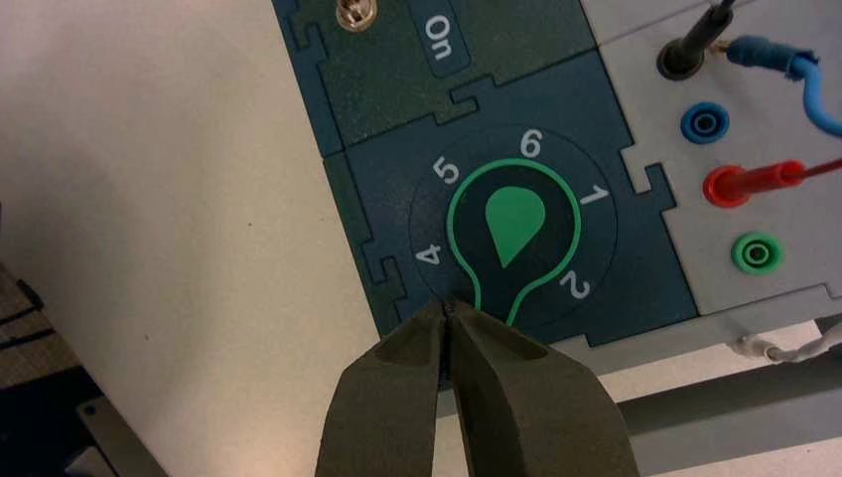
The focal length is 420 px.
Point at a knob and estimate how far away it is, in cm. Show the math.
Position in the image: (512, 225)
Edge pixels: (466, 274), (560, 175)
Apparent size = sqrt((560 - 466)^2 + (274 - 175)^2) = 137 px
Actual size ≈ 4.5 cm
Depth = focal length * actual size / apparent size = 420 * 4.5 / 137 = 13.8 cm
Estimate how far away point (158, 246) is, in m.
0.282
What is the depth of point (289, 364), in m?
0.262
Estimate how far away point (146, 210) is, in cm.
28.4
